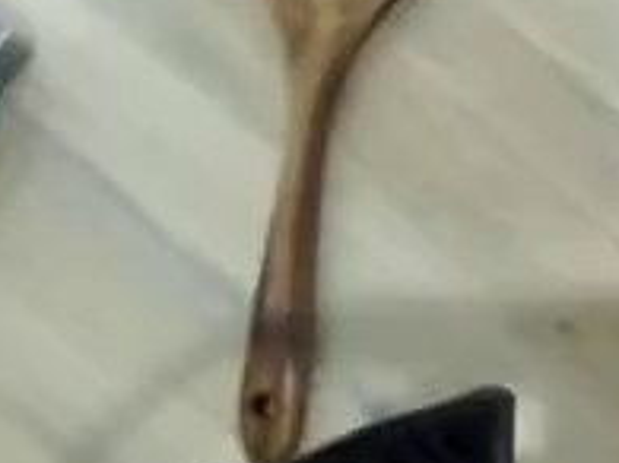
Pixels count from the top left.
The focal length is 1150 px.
depth reading for the point at x=395, y=264: 42.5 cm
the point at x=366, y=80 z-depth: 44.1 cm
viewer distance to the point at x=179, y=20: 45.4 cm
sensor-to-point at x=299, y=309 distance: 41.8 cm
the point at x=541, y=80 distance from viewpoint: 43.1 cm
distance from the point at x=541, y=80 to the point at x=395, y=264: 8.8 cm
